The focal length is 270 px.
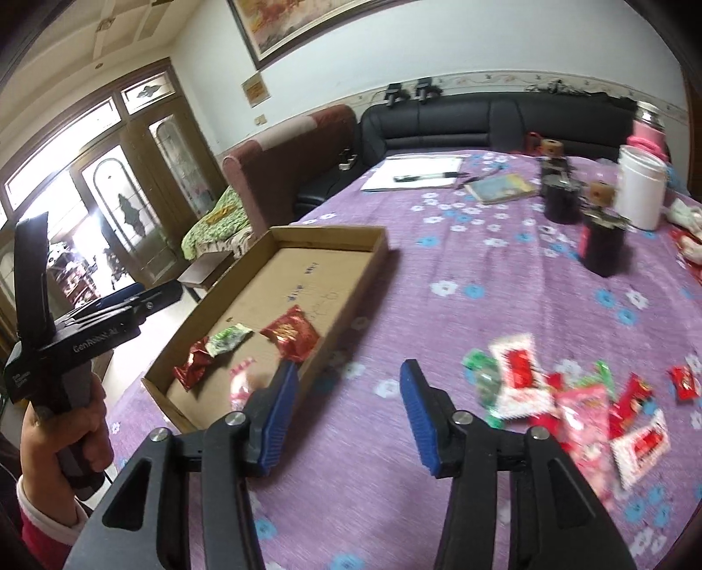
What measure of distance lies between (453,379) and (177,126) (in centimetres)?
356.8

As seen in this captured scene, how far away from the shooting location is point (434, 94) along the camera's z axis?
1.178m

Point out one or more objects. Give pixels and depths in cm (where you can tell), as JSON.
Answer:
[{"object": "shallow cardboard box", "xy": [329, 230], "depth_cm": 35.7}, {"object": "table stand dark jars", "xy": [601, 241]}, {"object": "white canister", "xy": [639, 191]}]

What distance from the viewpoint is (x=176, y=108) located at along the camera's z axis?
2111mm

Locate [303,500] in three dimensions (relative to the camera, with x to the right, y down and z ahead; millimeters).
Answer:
(-34, 150, 153)

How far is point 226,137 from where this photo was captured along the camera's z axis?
2481mm

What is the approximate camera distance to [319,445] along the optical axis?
186 mm

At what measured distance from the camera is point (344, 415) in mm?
201

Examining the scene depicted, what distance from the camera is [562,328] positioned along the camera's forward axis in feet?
0.596

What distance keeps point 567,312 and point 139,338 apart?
295.1 centimetres

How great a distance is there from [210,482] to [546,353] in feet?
0.763

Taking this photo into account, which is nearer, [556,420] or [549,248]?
[556,420]

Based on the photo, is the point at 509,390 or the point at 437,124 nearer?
the point at 509,390

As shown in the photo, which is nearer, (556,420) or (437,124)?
(556,420)

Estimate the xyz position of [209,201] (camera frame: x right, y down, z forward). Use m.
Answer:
(-1.734, -1.170, 2.884)

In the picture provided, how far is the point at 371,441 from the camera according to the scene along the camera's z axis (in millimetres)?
178

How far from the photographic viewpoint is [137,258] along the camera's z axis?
2.277 metres

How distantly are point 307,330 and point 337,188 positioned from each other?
4.062 ft
